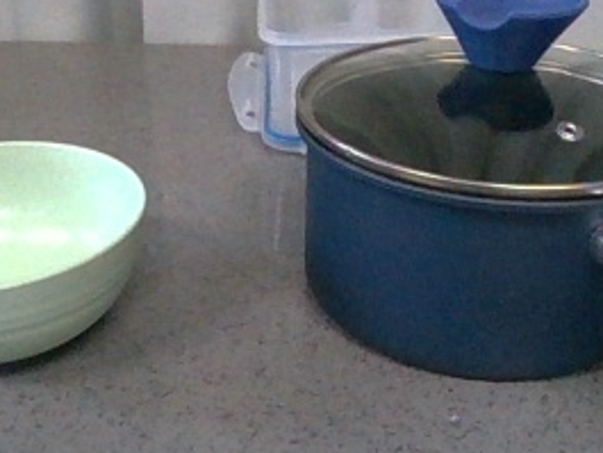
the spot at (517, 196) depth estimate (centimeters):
32.2
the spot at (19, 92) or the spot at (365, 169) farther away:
spot at (19, 92)
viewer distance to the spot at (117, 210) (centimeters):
40.7
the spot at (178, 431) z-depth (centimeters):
33.8
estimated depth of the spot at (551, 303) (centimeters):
34.6
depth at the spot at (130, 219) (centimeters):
36.4
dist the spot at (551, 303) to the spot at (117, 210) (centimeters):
19.1
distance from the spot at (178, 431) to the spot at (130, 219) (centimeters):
8.7
